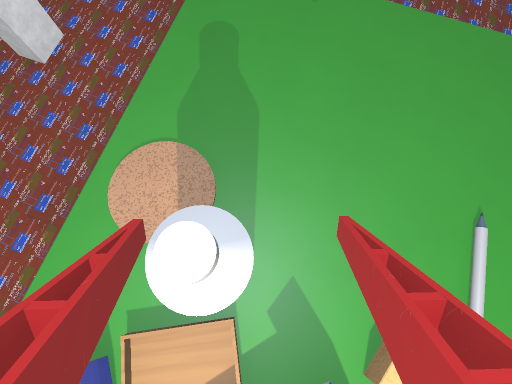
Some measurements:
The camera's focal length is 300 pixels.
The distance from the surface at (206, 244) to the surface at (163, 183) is 165 millimeters.
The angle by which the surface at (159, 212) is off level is 0 deg.
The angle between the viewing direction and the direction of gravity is 16 deg.
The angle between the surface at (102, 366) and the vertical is 0 deg.
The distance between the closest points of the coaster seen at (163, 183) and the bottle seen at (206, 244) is 4 millimeters.
